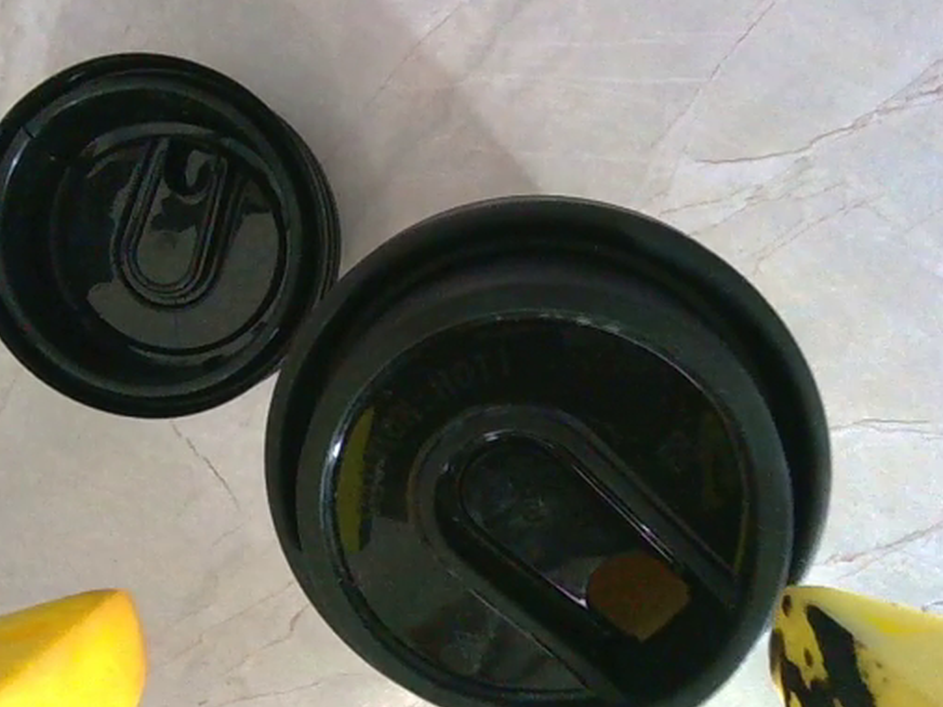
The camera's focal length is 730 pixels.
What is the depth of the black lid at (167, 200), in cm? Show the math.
Physical size ~ 9.0 cm
Edges: (47, 383), (242, 88)
Size in the image = sqrt((242 - 47)**2 + (383 - 88)**2) = 354 px
Distance = focal length * physical size / size in the image = 730 * 9.0 / 354 = 18.6 cm
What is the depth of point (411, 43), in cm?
20.6
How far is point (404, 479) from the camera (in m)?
0.111
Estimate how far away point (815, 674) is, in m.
0.083
